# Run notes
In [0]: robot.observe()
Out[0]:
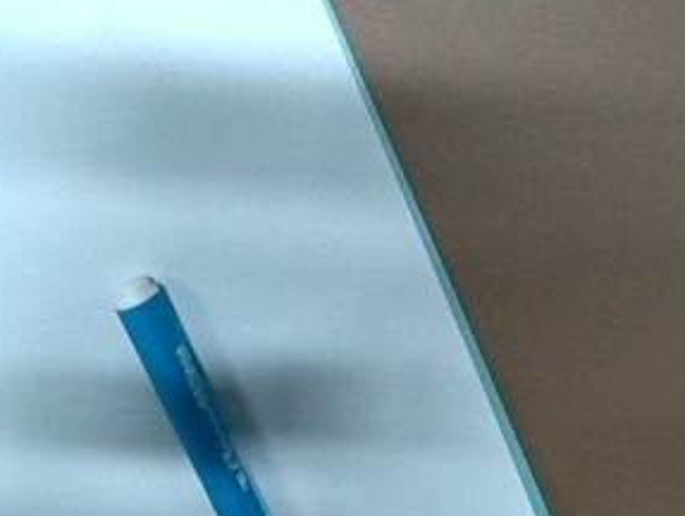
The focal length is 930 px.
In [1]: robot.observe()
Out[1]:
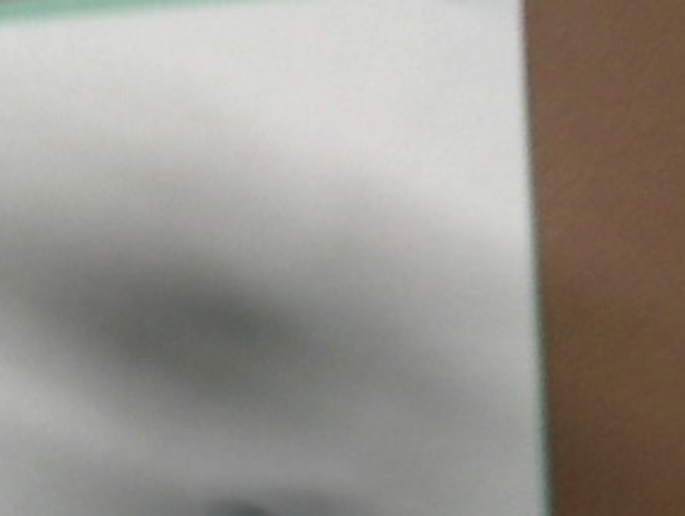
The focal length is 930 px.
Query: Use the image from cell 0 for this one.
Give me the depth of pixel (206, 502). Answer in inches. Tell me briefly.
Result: Approximately 12.5 in.
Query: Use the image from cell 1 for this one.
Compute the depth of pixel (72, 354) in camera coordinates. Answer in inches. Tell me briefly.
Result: Approximately 7.7 in.
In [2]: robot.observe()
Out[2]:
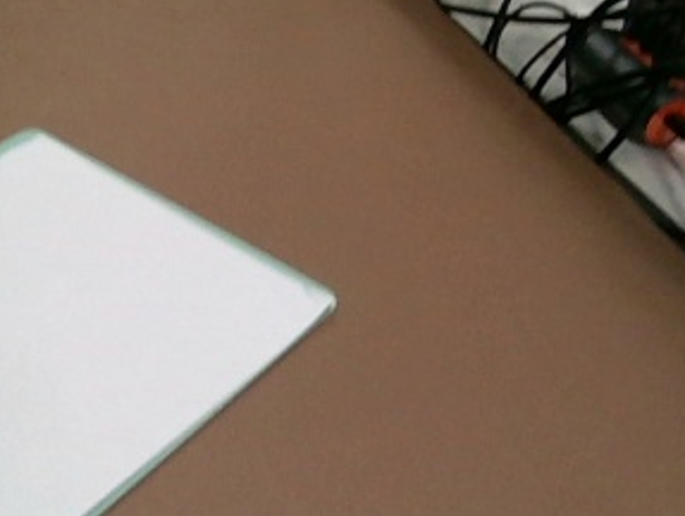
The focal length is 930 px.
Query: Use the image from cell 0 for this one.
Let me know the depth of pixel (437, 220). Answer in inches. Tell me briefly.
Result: Estimated at 11.9 in.
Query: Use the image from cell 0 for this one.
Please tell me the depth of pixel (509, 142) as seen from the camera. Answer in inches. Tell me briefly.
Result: About 11.8 in from the camera.
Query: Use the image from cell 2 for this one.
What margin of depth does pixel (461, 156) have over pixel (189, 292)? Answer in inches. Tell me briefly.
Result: By about 4.0 in.
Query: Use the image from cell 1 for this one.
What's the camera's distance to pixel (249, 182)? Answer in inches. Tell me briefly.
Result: I'd estimate 7.7 in.
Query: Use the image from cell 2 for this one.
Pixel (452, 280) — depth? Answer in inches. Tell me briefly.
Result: About 17.5 in.
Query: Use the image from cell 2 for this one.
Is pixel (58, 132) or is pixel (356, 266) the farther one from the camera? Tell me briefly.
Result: Pixel (58, 132), I'd say.
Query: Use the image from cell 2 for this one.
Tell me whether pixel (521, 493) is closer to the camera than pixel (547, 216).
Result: yes
